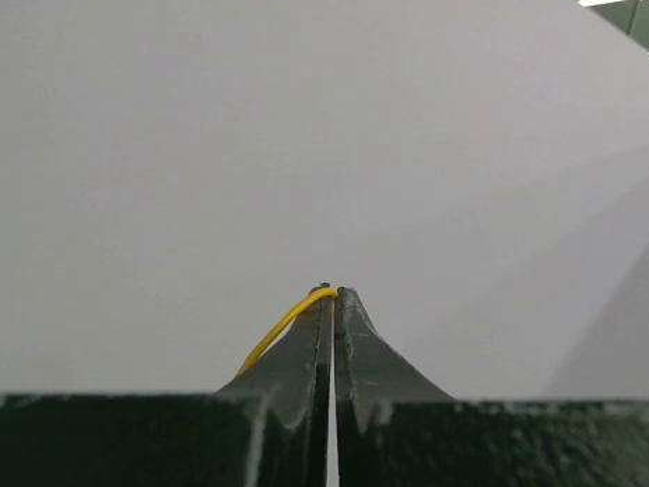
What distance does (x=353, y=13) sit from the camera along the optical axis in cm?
42.5

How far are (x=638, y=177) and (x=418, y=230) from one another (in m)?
0.400

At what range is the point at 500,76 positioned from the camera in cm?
53.3

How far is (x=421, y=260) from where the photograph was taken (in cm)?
52.8

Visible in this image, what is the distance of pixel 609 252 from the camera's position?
0.718 metres

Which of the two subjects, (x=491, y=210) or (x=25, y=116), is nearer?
(x=25, y=116)

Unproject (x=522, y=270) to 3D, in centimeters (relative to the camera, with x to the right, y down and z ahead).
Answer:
(22.8, 3.1, 62.2)

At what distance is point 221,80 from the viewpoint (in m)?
0.381

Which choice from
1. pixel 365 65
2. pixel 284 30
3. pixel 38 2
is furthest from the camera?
pixel 365 65

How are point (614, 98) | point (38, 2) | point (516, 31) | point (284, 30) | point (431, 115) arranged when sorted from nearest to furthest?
point (38, 2) < point (284, 30) < point (431, 115) < point (516, 31) < point (614, 98)

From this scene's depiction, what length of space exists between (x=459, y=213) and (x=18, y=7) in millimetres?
400

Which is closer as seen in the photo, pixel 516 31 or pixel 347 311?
pixel 347 311

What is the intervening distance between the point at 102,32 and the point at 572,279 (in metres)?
0.595

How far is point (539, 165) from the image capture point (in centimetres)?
59.8

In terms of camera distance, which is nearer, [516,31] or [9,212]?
[9,212]

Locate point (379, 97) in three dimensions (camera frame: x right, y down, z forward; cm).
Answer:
(4.7, -12.3, 45.7)

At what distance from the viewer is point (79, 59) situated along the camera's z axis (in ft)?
1.087

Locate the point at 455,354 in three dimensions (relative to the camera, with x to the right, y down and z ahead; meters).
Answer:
(0.142, 0.120, 0.587)

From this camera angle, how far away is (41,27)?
317 millimetres

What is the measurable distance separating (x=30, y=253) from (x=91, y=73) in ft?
0.387

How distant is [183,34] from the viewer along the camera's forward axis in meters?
0.360

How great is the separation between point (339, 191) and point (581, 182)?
35.7cm

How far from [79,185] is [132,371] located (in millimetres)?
137
